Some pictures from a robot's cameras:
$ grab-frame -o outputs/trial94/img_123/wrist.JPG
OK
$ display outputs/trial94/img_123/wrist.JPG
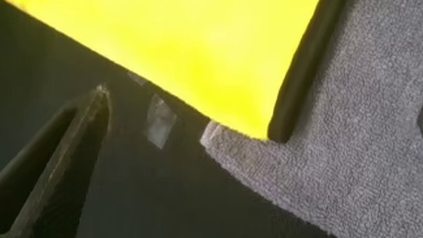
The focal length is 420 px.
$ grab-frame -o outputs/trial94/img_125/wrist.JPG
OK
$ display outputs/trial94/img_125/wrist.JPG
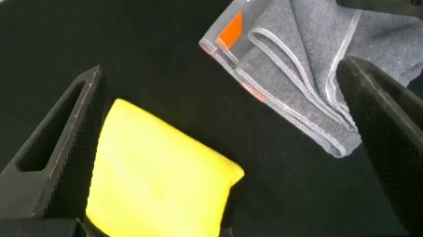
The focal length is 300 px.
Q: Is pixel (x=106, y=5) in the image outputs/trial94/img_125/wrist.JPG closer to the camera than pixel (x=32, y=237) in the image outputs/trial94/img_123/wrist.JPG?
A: no
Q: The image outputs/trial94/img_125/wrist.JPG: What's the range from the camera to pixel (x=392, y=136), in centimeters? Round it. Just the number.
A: 10
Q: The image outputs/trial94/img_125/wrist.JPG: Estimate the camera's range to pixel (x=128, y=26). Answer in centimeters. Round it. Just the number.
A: 35
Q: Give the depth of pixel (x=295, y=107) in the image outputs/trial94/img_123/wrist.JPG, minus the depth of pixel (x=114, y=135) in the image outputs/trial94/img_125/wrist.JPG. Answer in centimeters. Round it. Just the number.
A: -7
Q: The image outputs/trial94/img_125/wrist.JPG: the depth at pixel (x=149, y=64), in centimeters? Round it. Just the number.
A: 33
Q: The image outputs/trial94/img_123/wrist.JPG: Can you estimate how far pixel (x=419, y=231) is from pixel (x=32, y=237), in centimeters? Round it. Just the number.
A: 16
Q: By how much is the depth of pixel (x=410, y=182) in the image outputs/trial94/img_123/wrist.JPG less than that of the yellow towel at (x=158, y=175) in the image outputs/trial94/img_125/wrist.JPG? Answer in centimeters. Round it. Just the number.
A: 9
